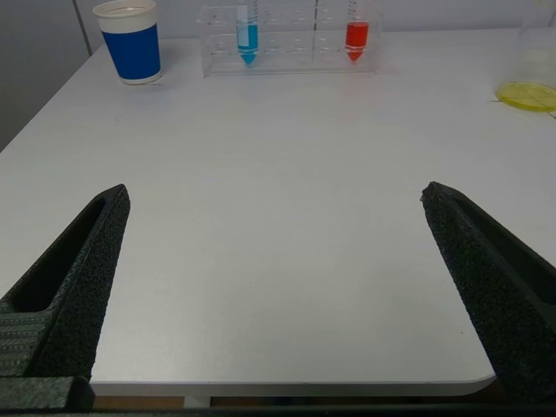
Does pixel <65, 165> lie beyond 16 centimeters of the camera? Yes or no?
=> yes
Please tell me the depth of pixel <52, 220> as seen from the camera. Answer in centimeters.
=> 30.8
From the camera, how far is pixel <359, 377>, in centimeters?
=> 21.4
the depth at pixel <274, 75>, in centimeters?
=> 51.6
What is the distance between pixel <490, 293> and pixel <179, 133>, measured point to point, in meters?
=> 0.369
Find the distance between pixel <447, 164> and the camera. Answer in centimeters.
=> 36.6
